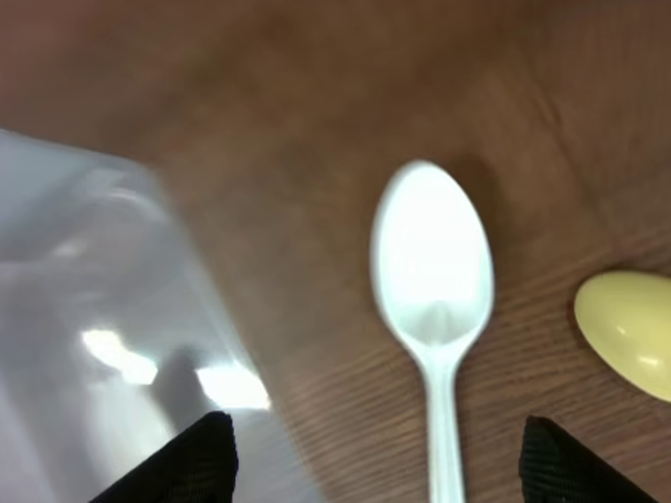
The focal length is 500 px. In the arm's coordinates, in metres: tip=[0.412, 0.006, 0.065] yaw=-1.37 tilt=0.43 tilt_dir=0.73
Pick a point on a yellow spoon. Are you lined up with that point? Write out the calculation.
Yellow spoon: pixel (667, 333)
Where the gripper would land: (426, 349)
Offset right in the picture ≈ 0.070 m
Offset up in the picture ≈ 0.009 m
Picture right, in the arm's axes = (cos(yaw), sin(yaw)) = (cos(-1.37), sin(-1.37)) = (0.199, -0.980)
Picture up, in the arm's axes = (-sin(yaw), cos(yaw)) = (0.980, 0.199)
Move = offset right * picture right + offset up * picture up = 0.070 * (0.199, -0.980) + 0.009 * (0.980, 0.199) = (0.023, -0.067) m
Goal = tip + move = (0.412, 0.006) + (0.023, -0.067) = (0.435, -0.061) m
Distance to move = sqrt(0.023^2 + (-0.067)^2) = 0.071 m
Lined up (within 0.02 m)? 0.071 >= 0.02, so no
